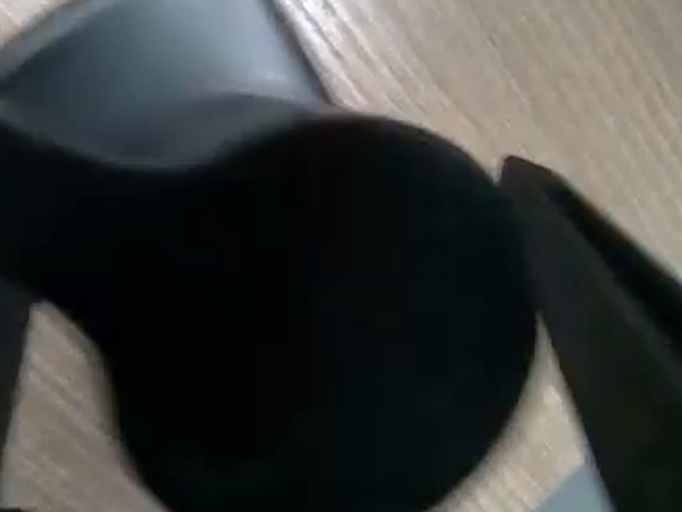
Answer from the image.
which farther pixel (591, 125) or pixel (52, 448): pixel (591, 125)
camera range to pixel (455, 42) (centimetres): 18.5
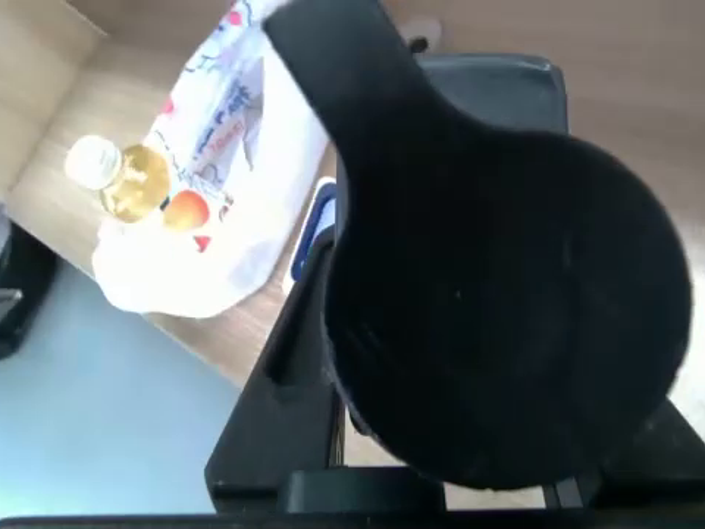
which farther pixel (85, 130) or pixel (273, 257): pixel (85, 130)
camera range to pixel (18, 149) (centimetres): 76.8
